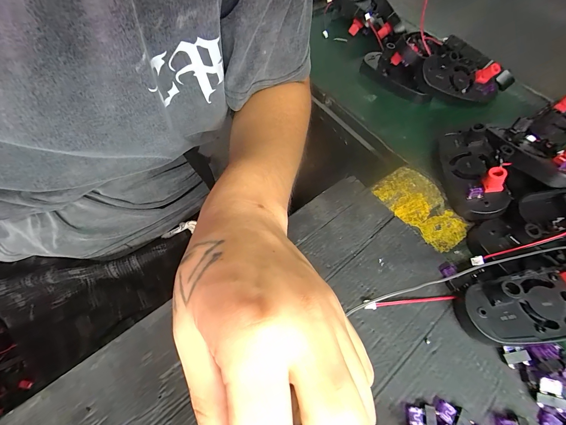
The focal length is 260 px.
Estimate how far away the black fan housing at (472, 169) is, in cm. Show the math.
Edge pixels: (459, 131), (488, 219)
Physical size: about 9.7 cm
Apparent size = sqrt((488 - 459)^2 + (219 - 131)^2) = 93 px
Depth = focal length * physical size / apparent size = 260 * 9.7 / 93 = 27.1 cm
